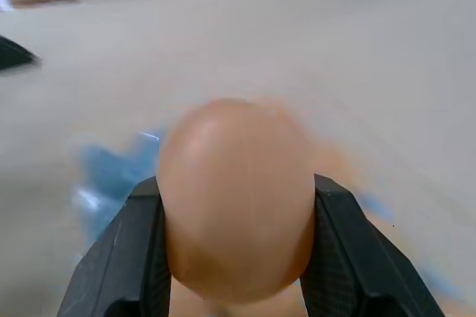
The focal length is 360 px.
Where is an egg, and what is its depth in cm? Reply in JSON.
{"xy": [237, 180], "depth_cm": 6.9}
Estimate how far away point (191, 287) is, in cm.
7.6
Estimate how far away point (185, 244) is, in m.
0.07
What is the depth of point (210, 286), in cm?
7.3
